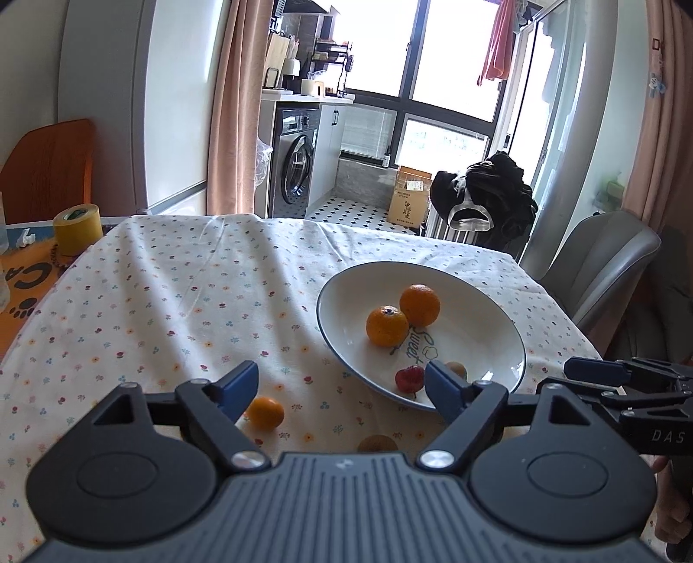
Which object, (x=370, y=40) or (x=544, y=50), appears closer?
(x=544, y=50)

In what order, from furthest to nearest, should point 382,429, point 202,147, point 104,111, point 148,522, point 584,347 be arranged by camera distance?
point 202,147, point 104,111, point 584,347, point 382,429, point 148,522

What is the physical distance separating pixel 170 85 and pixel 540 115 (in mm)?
1951

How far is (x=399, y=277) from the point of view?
0.366 metres

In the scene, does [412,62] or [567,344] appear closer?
[567,344]

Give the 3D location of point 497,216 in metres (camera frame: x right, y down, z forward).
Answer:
(0.596, -0.279, 1.119)

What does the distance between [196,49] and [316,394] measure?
3.527 ft

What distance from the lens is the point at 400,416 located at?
0.243 m

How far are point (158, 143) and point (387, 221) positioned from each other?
6.572ft

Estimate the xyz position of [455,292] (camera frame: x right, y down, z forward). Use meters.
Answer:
(0.132, 0.004, 0.361)

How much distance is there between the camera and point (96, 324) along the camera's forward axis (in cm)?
25.3

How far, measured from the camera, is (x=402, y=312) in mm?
320

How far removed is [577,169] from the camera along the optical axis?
3.200 ft

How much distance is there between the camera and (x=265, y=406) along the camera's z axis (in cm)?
21.1

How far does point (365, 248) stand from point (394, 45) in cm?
267.9

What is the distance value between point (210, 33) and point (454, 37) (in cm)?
214.9

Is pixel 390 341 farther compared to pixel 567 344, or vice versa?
pixel 567 344

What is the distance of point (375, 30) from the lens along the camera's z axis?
2132 mm

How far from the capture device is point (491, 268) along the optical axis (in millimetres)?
506

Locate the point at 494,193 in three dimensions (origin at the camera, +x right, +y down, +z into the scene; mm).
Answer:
(577, -361, 1092)

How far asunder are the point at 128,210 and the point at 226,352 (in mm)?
855

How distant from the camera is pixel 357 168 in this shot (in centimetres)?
272.8

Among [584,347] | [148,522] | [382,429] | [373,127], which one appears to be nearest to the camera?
[148,522]
